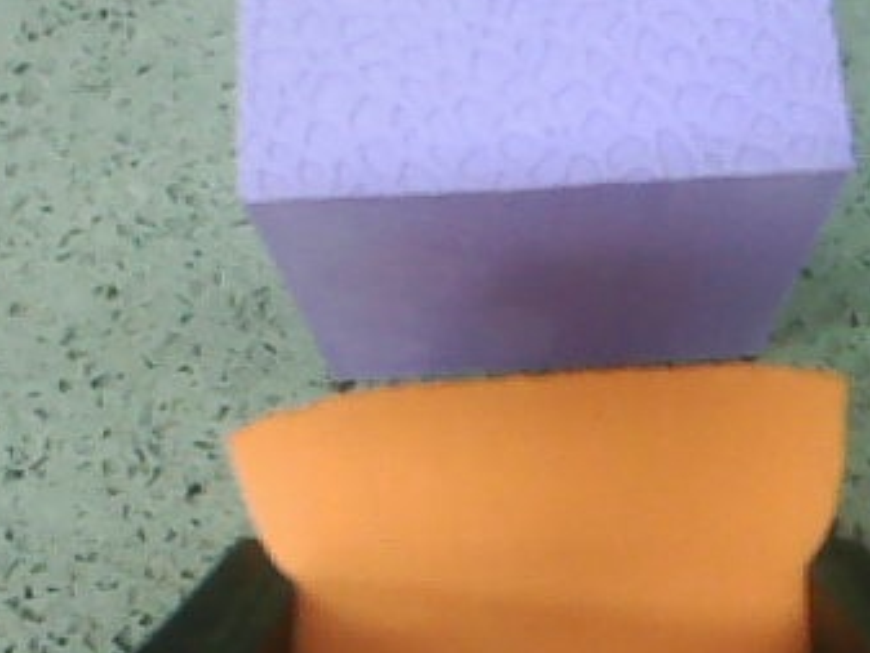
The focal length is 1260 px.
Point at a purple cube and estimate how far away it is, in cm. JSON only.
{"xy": [533, 27], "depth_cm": 12.8}
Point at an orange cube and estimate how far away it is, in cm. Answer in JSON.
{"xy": [538, 623], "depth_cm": 10.7}
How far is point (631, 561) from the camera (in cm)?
10.9
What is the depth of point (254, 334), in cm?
18.1
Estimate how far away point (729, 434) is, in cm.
11.3
